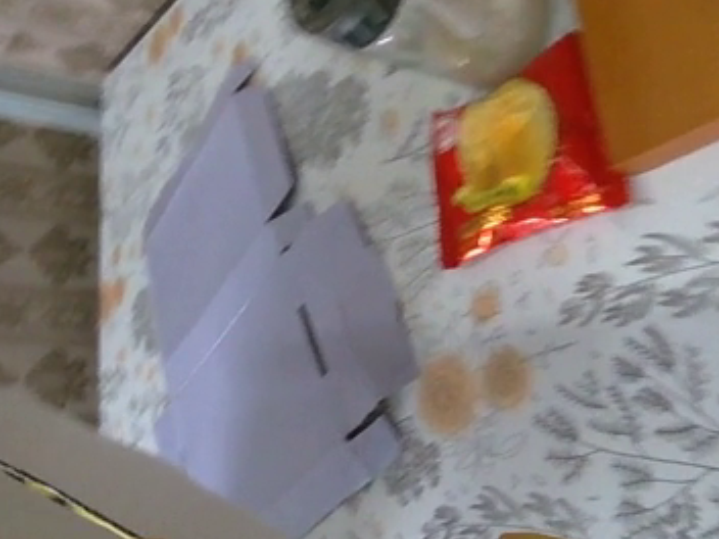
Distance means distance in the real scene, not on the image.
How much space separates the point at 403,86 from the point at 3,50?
1.839ft

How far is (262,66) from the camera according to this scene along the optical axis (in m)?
0.597

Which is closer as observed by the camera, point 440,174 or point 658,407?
point 658,407

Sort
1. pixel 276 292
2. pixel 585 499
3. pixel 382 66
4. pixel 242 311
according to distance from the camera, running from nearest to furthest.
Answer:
pixel 585 499 < pixel 382 66 < pixel 276 292 < pixel 242 311

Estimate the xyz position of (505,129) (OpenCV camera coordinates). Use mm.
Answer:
(67, -65, 372)

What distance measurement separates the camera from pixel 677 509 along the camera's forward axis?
1.021 feet

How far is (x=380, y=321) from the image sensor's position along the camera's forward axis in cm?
44.9

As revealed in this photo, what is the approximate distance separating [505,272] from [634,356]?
0.080 meters

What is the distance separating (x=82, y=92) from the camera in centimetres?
91.4

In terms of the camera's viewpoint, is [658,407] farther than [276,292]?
No

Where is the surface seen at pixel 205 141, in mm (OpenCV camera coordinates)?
(-128, -106, 655)

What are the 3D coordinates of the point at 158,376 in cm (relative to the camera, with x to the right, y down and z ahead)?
(-17.7, 9.4, 69.6)

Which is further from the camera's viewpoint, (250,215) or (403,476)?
(250,215)

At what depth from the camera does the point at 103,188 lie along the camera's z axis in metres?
0.853

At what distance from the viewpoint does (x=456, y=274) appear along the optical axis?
416mm

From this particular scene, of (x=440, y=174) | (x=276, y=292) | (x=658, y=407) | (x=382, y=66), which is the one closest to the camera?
(x=658, y=407)

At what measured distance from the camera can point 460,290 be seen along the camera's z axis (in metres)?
0.413

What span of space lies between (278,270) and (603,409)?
0.248m

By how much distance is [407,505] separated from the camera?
1.414 feet

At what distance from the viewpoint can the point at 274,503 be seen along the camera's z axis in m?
0.521

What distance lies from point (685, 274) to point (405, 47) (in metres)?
0.151

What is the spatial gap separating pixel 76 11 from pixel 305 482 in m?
0.534
